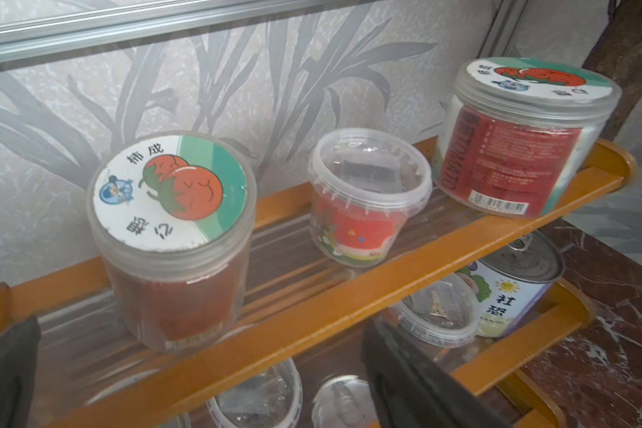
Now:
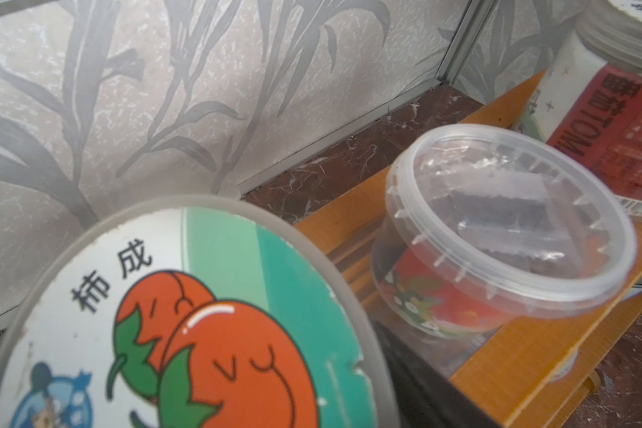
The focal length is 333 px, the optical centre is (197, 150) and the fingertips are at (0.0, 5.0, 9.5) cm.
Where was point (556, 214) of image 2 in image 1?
[399, 173]
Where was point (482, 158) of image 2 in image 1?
[368, 147]
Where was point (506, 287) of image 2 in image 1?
[354, 199]
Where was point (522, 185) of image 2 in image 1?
[386, 160]
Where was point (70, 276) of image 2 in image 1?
[127, 152]
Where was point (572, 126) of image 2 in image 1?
[453, 147]
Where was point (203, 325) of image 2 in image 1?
[181, 171]
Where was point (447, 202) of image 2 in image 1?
[338, 165]
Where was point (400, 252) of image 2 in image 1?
[315, 198]
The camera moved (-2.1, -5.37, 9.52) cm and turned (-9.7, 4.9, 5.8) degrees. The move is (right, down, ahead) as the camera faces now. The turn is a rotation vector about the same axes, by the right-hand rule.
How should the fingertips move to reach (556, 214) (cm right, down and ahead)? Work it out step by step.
Match in image 1: (399, 173)
Lens distortion: small
Without the rotation = (399, 173) rotated by (9.7, -4.9, -5.8) degrees = (362, 98)
Disparity in x = 362 - 556 = -194 px
Pixels from centre = 362 - 197 = 165 px
Depth = (focal length · move right - pixels from centre · move ahead) / disparity = (333 · (-2.1) - 165 · 9.52) / (-194) = (-699.3 - 1570.8) / (-194) = -2270.1 / (-194) = 11.7 cm
Right of the camera ≈ 12.7 cm
Down from the camera ≈ 2.1 cm
From the fingertips = (right, down, depth) - fingertips = (12.7, 2.1, 11.7) - (0.0, 5.0, 9.5) = (12.7, -2.9, 2.2) cm
Between the fingers? no
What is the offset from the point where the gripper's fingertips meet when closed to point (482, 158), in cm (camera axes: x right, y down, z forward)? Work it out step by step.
Match in image 1: (368, 147)
Lens distortion: small
Without the rotation = (368, 147) rotated by (9.7, -4.9, -5.8) degrees = (332, 76)
Disparity in x = 332 - 482 = -150 px
Pixels from centre = 332 - 197 = 135 px
Depth = (focal length · move right - pixels from centre · move ahead) / disparity = (333 · (-2.1) - 135 · 9.52) / (-150) = (-699.3 - 1285.2) / (-150) = -1984.5 / (-150) = 13.2 cm
Right of the camera = (x - centre x) · depth / focal length = (482 - 197) · 13.2 / 333 = 11.3 cm
Down from the camera = (y - centre y) · depth / focal length = (158 - 150) · 13.2 / 333 = 0.3 cm
From the fingertips = (right, down, depth) - fingertips = (11.3, 0.3, 13.2) - (0.0, 5.0, 9.5) = (11.3, -4.7, 3.7) cm
Between the fingers? no
